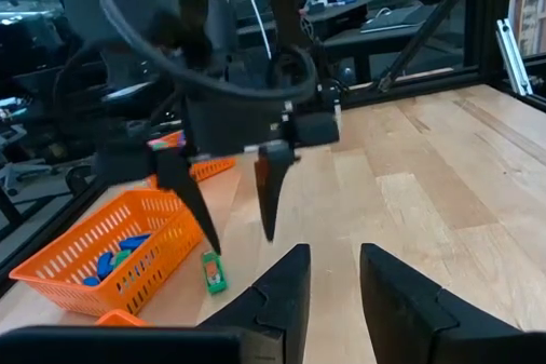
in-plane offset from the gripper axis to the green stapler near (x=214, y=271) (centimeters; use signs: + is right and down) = -9.2, +12.0
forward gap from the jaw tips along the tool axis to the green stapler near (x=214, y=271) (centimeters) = 18.6
